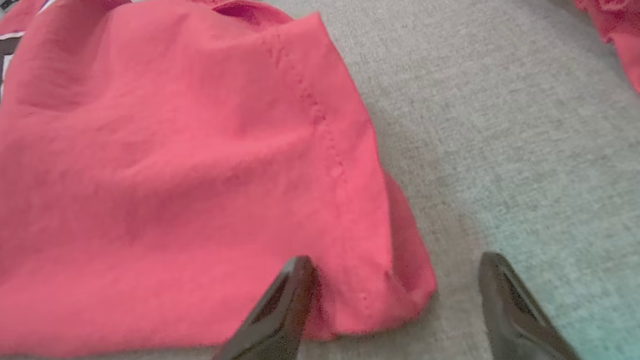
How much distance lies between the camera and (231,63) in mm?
129

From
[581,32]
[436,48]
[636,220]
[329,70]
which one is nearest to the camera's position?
[636,220]

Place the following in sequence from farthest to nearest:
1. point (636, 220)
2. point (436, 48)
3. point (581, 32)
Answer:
1. point (436, 48)
2. point (581, 32)
3. point (636, 220)

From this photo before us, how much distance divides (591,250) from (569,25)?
0.318ft

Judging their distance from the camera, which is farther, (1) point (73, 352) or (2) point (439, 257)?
(1) point (73, 352)

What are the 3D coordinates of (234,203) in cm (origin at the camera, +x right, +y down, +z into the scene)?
(-2.3, 0.7, 11.7)

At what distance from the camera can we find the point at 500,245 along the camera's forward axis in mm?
93

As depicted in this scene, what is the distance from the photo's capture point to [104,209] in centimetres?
13.2

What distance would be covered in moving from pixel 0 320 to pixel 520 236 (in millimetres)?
151

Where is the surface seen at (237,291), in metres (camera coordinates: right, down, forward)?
(-0.021, 0.028, 0.106)

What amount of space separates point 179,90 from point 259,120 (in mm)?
45

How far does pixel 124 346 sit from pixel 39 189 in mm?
62

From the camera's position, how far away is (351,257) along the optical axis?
0.094 metres

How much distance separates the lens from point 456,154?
0.118 meters

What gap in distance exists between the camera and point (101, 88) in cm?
17.6

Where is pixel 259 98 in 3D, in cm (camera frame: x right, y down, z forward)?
(-1.6, -2.2, 12.3)

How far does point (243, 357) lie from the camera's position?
0.248ft

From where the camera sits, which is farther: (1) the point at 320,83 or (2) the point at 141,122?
(2) the point at 141,122

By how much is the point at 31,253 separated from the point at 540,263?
15.2 centimetres

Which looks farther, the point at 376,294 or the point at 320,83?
the point at 320,83

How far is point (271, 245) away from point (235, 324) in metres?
0.022

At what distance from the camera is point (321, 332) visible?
0.094m

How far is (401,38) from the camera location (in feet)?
0.577
